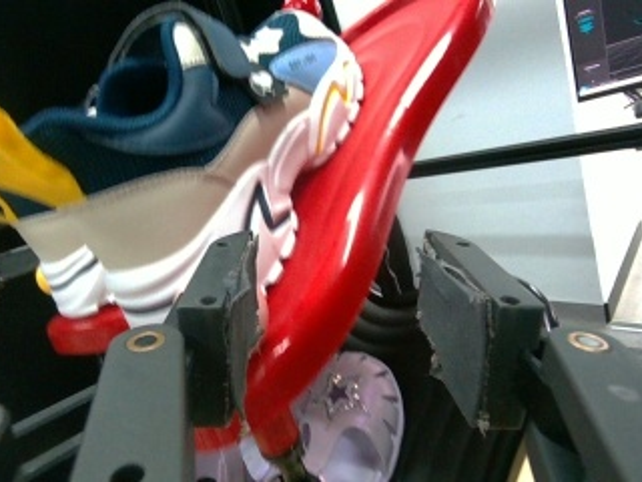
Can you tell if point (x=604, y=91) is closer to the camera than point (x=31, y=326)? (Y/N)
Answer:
N
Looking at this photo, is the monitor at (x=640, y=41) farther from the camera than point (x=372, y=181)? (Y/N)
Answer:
Y
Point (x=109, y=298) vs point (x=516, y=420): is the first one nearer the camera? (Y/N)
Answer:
N
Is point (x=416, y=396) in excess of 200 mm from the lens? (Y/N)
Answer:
Y
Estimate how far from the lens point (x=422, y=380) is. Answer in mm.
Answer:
336 mm
